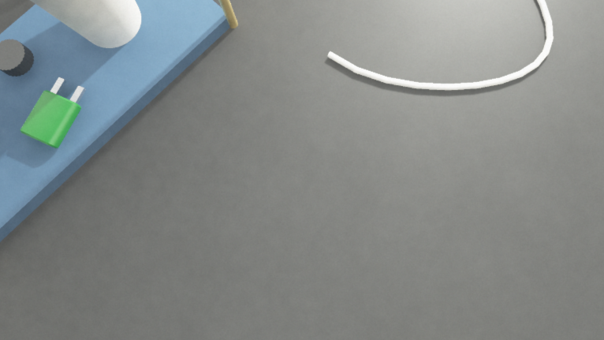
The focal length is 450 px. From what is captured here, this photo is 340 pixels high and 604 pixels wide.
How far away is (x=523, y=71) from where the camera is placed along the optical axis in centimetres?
44.7

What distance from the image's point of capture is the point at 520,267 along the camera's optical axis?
0.411m

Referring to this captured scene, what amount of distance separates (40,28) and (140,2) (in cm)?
10.4

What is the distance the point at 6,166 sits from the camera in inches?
17.58

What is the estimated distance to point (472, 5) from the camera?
473mm

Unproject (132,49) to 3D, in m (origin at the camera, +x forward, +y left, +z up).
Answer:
(0.467, 0.169, 0.121)

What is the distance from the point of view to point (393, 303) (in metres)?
0.411

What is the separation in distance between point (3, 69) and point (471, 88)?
458 mm

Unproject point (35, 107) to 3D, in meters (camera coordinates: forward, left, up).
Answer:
(0.443, 0.251, 0.059)

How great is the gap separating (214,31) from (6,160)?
235 millimetres

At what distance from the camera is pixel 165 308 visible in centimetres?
42.4

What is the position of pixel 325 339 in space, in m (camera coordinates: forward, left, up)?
(0.408, -0.021, -0.154)

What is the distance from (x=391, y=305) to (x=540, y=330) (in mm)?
135

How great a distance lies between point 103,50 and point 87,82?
0.037 metres

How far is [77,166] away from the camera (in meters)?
0.455

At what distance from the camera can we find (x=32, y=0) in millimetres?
376

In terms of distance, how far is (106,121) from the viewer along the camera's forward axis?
45.1 cm
